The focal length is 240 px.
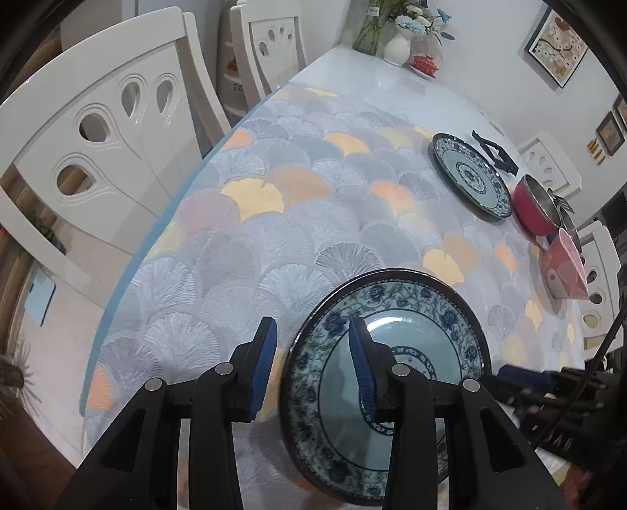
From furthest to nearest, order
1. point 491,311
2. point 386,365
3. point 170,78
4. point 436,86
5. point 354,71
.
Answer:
1. point 436,86
2. point 354,71
3. point 170,78
4. point 491,311
5. point 386,365

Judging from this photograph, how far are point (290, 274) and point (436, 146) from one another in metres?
0.301

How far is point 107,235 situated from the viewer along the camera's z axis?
0.687 feet

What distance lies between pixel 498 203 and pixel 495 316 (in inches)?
8.01

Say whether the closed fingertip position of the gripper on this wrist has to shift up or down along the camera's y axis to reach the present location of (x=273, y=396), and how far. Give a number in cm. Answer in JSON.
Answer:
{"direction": "down", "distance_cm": 5.1}

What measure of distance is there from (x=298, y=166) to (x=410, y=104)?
1.289 ft

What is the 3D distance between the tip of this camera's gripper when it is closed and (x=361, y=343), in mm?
39

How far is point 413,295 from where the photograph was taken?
16.4cm

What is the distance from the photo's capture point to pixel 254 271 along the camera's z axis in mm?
170

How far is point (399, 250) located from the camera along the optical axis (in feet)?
0.675

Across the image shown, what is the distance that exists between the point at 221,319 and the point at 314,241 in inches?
3.67

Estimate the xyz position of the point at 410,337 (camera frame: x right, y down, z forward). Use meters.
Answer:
(0.072, 0.055, 0.158)

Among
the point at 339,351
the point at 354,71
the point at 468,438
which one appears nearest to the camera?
the point at 468,438

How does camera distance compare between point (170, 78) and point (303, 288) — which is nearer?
point (303, 288)

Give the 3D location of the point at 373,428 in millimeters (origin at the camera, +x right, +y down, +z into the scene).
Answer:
(42, 112, 130)

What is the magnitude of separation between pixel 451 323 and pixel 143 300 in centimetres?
23.2

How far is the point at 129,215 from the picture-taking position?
0.238 metres

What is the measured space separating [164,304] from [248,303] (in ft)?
0.199

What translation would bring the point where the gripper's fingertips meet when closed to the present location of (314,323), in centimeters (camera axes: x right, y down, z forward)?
(0.2, 0.2, 1.1)

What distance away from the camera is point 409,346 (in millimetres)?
156

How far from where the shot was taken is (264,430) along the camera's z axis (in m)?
0.123

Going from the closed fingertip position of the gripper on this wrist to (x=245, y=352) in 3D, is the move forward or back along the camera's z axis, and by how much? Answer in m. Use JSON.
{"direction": "back", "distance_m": 0.048}

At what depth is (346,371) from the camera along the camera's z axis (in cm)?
14.1

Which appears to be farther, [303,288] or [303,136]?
[303,136]

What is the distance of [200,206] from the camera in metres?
0.182

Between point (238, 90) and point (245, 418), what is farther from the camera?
point (238, 90)

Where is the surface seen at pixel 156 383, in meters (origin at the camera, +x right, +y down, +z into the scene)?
(-0.049, 0.039, 0.058)
